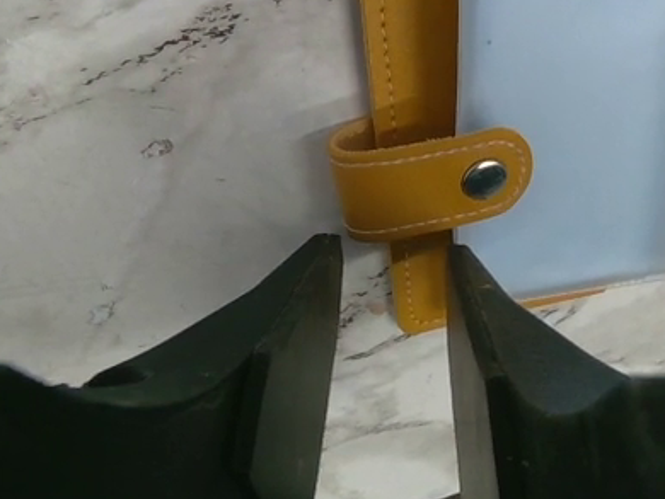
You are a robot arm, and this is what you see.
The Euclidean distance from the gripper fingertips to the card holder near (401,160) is 3 cm.
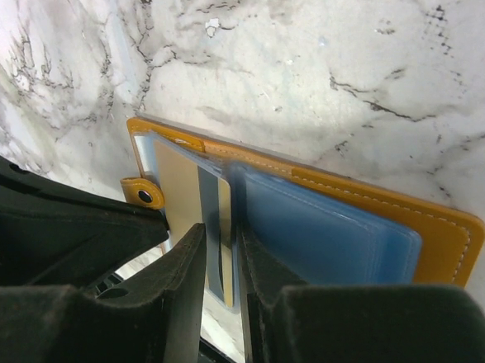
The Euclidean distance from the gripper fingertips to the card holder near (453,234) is 9 cm.
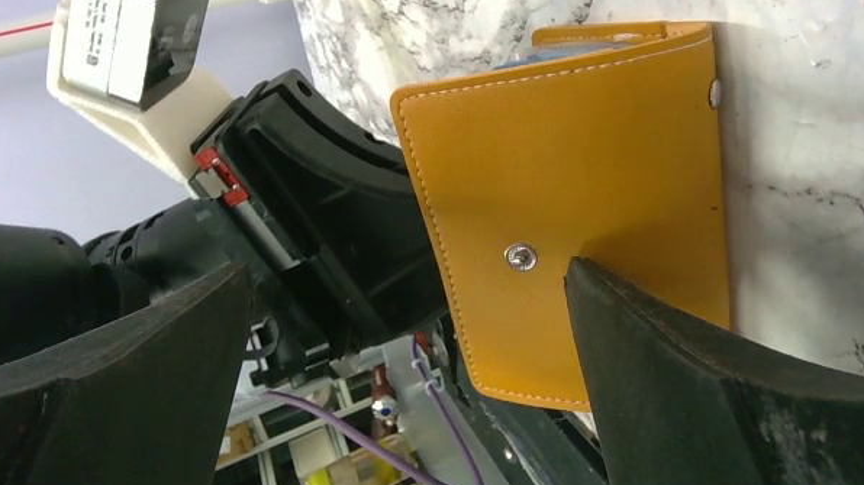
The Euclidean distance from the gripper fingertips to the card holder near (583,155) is 5 cm.
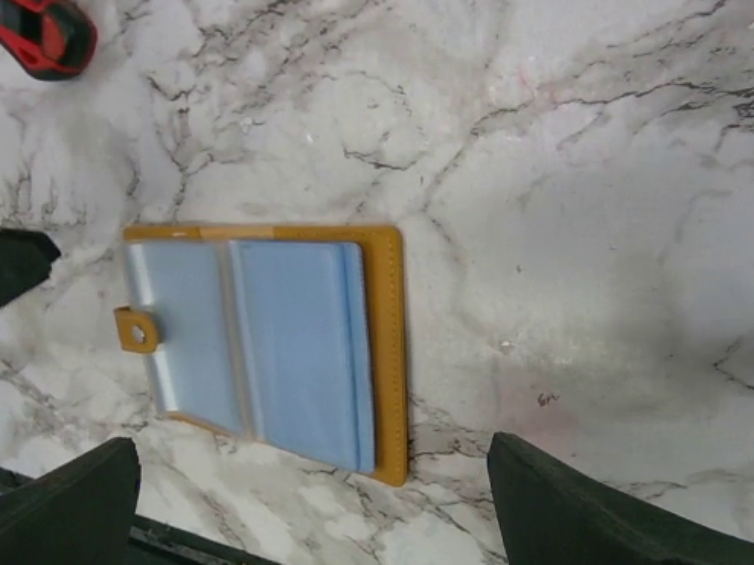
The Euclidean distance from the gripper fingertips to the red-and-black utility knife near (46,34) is 25 cm.
